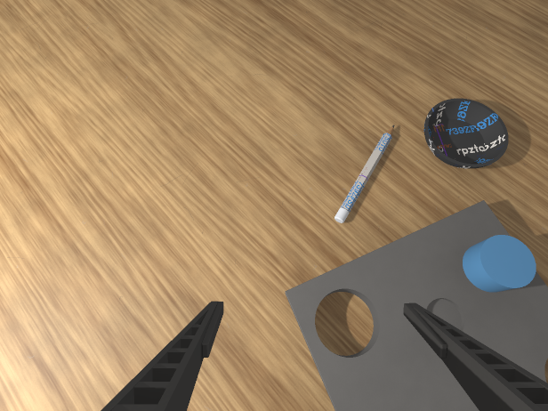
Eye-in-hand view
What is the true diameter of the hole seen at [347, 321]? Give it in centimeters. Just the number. 5.3
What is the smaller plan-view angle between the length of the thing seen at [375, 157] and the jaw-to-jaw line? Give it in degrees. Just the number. 59
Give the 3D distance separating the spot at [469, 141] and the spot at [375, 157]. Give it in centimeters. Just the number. 10.6
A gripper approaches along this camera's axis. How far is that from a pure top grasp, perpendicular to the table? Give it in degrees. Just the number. 21
